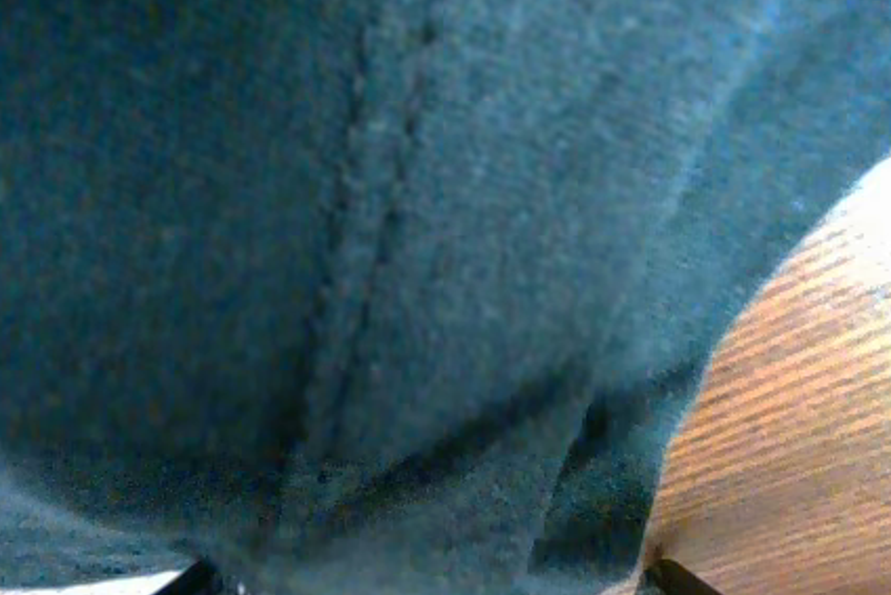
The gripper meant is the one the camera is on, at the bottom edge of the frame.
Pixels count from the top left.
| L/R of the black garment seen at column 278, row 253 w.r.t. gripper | left |
